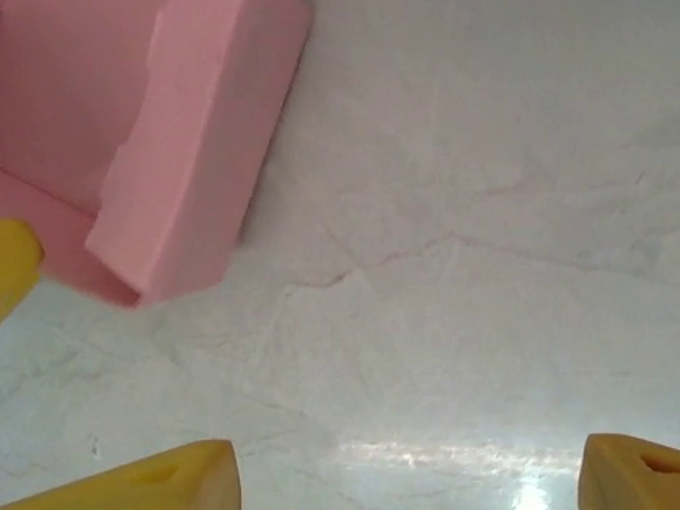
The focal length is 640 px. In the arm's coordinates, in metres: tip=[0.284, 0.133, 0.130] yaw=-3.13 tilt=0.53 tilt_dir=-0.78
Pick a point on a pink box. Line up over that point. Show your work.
Pink box: pixel (90, 43)
Going straight down, the gripper lands at: (546, 310)
Offset right in the picture ~ -0.185 m
Offset up in the picture ~ 0.098 m
Picture right, in the arm's axes = (cos(yaw), sin(yaw)) = (cos(-3.13), sin(-3.13)) = (-1.000, -0.012)
Picture up, in the arm's axes = (-sin(yaw), cos(yaw)) = (0.012, -1.000)
Move = offset right * picture right + offset up * picture up = -0.185 * (-1.000, -0.012) + 0.098 * (0.012, -1.000) = (0.186, -0.096) m
Goal = tip + move = (0.284, 0.133) + (0.186, -0.096) = (0.470, 0.037) m
Distance to move = sqrt(0.186**2 + (-0.096)**2) = 0.209 m
Lined up already (within 0.02 m)? 0.209 >= 0.02, so no
